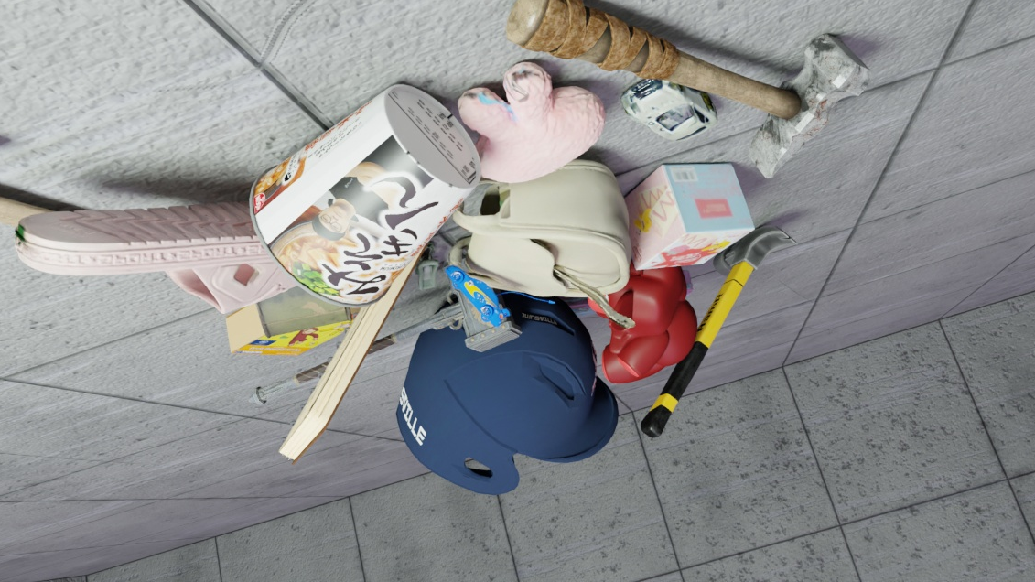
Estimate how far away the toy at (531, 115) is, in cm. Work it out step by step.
Opposite edges: (480, 169), (602, 103)
Actual size across the view: about 10.2 cm
Size in the image = sqrt((602 - 480)^2 + (169 - 103)^2) = 139 px
Focal length: about 840 px
Distance from the camera = focal length * actual size / size in the image = 840 * 10.2 / 139 = 61.6 cm
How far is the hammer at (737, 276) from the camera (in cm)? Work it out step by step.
Opposite edges: (780, 229), (641, 429)
Actual size across the view: about 30.3 cm
Size in the image = sqrt((780 - 641)^2 + (429 - 229)^2) = 244 px
Distance from the camera = focal length * actual size / size in the image = 840 * 30.3 / 244 = 104.3 cm
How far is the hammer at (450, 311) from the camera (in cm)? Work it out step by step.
Opposite edges: (252, 395), (519, 333)
Actual size across the view: about 30.5 cm
Size in the image = sqrt((519 - 252)^2 + (395 - 333)^2) = 274 px
Distance from the camera = focal length * actual size / size in the image = 840 * 30.5 / 274 = 93.5 cm
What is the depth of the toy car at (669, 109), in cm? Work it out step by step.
Opposite edges: (622, 94), (714, 124)
Actual size across the view: about 7.9 cm
Size in the image = sqrt((714 - 622)^2 + (124 - 94)^2) = 97 px
Distance from the camera = focal length * actual size / size in the image = 840 * 7.9 / 97 = 68.4 cm
